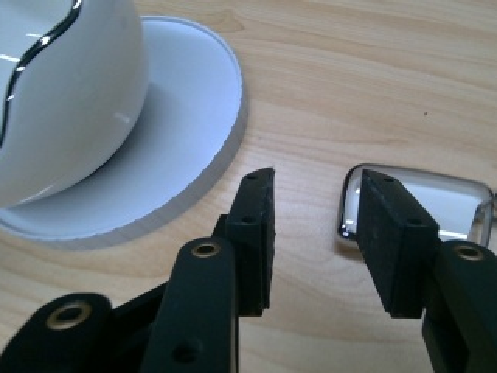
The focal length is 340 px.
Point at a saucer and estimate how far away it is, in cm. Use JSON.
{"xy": [168, 165], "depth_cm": 17.7}
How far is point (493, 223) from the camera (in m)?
0.157
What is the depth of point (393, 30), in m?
0.229
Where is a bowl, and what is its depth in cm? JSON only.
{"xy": [56, 72], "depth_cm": 11.6}
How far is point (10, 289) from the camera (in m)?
0.169
